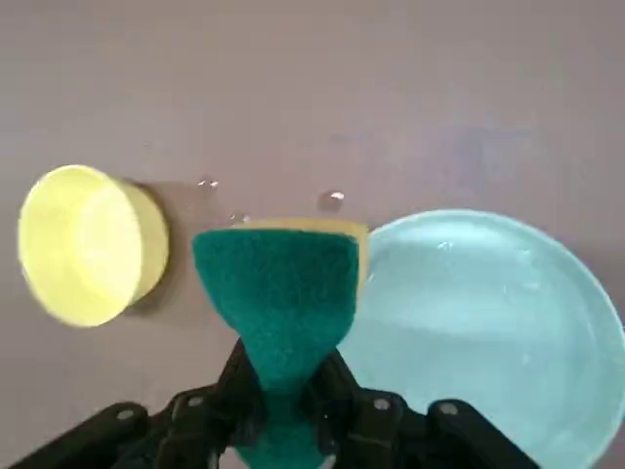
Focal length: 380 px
Query: With an aperture of 6.2 cm, is the gripper too narrow for the small yellow dish at (94, 243)? Return a boolean.
Result: True
Query: In this wrist-camera image, is the pale blue-green IKEA plate at (480, 313) farther from the camera than the sponge or closer to it?
Result: farther
Query: The sponge is where the small yellow dish at (94, 243) needs to go. Does it have to move closer to the camera or farther from the camera?
Result: closer
Query: Compared with the pale blue-green IKEA plate at (480, 313), which side is the sponge on in the image, left or right?
Result: left
Query: If the robot picked up the small yellow dish at (94, 243), which horizontal direction would it need to carry it to reach the sponge?
Result: right
